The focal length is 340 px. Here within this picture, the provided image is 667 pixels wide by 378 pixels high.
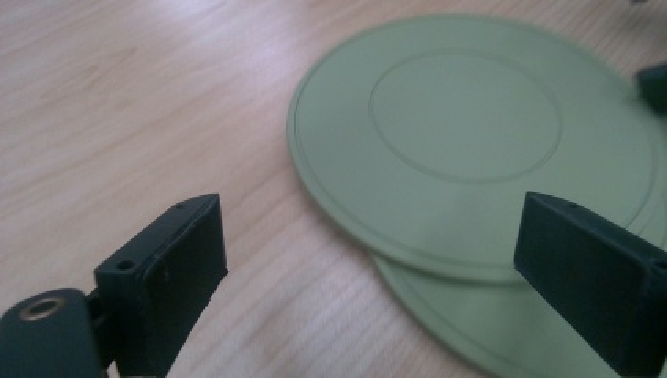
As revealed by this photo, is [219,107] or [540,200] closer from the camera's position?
[540,200]

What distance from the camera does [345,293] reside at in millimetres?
127

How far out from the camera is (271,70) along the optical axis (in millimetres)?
200

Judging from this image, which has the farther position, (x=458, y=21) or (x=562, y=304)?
(x=458, y=21)

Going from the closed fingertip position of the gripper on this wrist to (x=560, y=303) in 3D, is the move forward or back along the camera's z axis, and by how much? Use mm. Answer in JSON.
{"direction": "back", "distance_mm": 33}

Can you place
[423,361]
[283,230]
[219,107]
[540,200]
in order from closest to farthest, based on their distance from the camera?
[540,200] < [423,361] < [283,230] < [219,107]

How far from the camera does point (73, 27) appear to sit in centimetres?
23.9

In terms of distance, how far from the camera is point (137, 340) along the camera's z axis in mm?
60

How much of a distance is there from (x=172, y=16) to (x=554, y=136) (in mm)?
250

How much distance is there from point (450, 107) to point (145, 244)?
0.143m

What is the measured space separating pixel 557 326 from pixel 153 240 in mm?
122

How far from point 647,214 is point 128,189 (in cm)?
21.6

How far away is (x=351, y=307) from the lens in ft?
0.409

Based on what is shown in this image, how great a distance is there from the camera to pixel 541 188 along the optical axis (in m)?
0.136

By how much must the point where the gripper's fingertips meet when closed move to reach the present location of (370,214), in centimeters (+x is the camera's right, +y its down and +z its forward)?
(0.5, 0.3, 2.2)

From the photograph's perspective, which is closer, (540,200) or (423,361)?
(540,200)

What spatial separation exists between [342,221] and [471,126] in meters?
0.075

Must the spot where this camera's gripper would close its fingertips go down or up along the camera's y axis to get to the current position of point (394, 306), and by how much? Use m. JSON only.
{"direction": "down", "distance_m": 0.035}

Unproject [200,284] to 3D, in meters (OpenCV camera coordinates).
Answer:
(-0.031, 0.022, 0.079)

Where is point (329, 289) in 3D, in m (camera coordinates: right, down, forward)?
(-0.002, 0.038, 0.129)

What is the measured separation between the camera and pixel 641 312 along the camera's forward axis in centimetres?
6.1

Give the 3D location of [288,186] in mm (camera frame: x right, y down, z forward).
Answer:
(-20, -1, 155)

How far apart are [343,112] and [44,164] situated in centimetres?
15.2

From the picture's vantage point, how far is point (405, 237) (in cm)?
12.9

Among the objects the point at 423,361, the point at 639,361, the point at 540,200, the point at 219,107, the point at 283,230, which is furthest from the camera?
the point at 219,107

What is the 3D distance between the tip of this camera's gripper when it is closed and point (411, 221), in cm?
2.8

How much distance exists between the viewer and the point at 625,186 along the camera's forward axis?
133 mm
